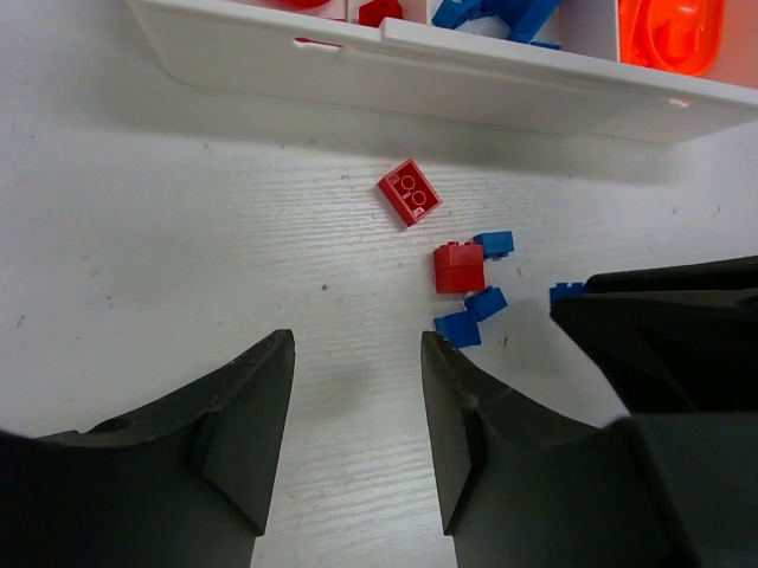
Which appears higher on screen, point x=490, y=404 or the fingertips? The fingertips.
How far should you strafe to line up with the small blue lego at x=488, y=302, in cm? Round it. Right: 5 cm.
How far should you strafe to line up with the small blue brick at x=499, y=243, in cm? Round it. Right: 6 cm.
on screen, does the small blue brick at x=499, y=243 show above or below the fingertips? Above.
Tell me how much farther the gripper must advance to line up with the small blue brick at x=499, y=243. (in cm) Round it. 7 cm.
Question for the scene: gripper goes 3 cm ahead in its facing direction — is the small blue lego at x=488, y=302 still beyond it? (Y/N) Y.
